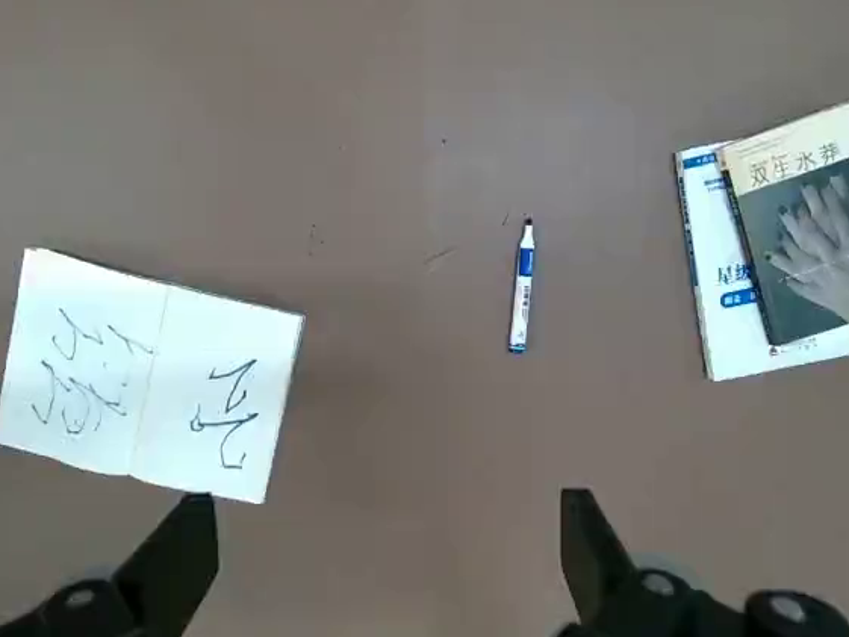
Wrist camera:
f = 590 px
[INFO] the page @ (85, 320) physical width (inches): 5.9
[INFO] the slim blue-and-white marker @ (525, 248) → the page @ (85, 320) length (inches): 17.9
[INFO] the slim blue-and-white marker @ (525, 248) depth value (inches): 23.1
